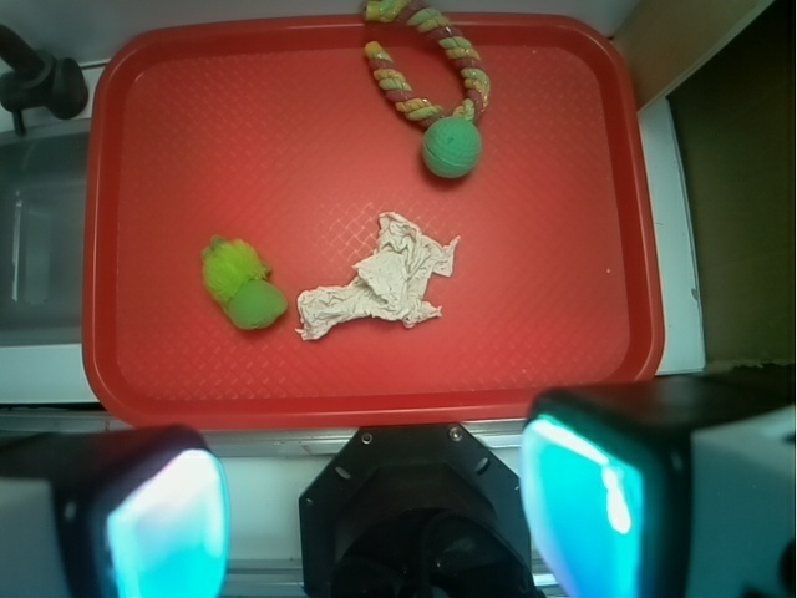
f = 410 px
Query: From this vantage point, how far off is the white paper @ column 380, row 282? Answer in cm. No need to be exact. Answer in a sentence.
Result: The distance from the camera to the white paper @ column 380, row 282 is 27 centimetres.
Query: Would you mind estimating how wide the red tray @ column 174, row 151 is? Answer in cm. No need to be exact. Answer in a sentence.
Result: The physical width of the red tray @ column 174, row 151 comes out to 29 centimetres.
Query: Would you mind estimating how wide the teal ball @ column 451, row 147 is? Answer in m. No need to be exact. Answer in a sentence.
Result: To grasp the teal ball @ column 451, row 147, the gripper must open about 0.04 metres.
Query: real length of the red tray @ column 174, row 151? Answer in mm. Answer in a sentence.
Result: The object referred to as the red tray @ column 174, row 151 is roughly 411 millimetres long.
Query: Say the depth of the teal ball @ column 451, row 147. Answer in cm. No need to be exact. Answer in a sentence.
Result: From the viewpoint of this photo, the teal ball @ column 451, row 147 is 27 centimetres away.
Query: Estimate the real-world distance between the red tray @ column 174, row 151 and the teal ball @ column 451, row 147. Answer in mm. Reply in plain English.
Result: Straight-line distance, the red tray @ column 174, row 151 to the teal ball @ column 451, row 147: 207 millimetres.
